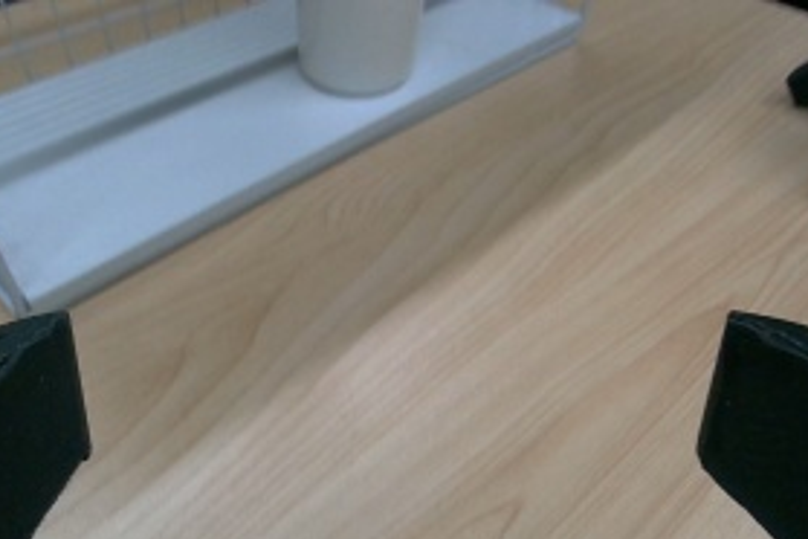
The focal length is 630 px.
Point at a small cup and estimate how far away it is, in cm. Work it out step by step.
Pixel: (357, 42)
Endpoints: (299, 49), (415, 49)
Span in the image = 415 - 299 = 116 px
Real span ~ 6.1 cm
Distance from the camera = focal length * real span / span in the image = 630 * 6.1 / 116 = 33.1 cm
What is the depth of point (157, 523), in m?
0.207
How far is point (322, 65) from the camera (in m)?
0.329
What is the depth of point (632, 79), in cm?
40.3
